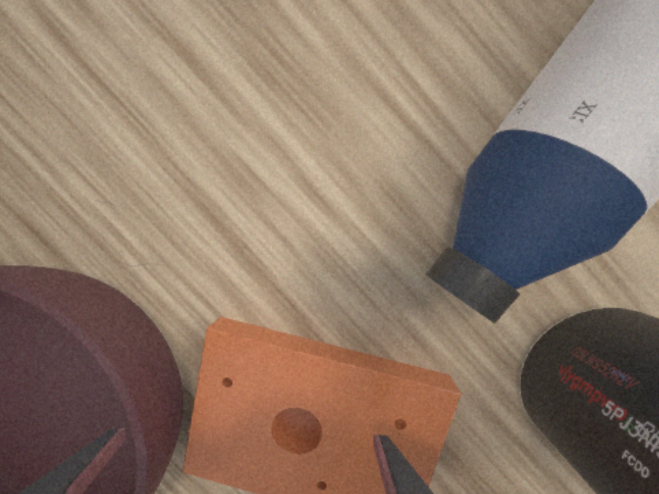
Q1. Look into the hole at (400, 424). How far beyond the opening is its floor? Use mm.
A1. 4

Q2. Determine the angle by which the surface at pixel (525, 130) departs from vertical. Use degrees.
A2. 31

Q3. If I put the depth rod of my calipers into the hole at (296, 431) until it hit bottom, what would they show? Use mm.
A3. 10

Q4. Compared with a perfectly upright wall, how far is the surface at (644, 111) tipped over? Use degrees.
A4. 83

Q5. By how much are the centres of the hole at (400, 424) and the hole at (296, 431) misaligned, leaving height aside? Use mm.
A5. 46

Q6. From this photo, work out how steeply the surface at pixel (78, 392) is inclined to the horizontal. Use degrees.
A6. 0

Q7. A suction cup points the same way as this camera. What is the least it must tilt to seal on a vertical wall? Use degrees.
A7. 84

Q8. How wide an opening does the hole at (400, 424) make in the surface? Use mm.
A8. 5

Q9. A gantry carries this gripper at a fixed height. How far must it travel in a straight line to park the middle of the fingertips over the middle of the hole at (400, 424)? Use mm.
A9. 61

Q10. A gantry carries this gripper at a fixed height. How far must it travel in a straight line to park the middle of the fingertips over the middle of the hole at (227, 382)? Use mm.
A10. 19

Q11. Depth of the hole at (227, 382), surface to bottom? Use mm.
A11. 6

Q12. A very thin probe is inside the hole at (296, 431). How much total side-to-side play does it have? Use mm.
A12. 23

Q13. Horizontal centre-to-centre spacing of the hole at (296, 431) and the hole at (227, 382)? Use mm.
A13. 38

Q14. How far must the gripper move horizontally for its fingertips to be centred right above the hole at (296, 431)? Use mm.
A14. 19

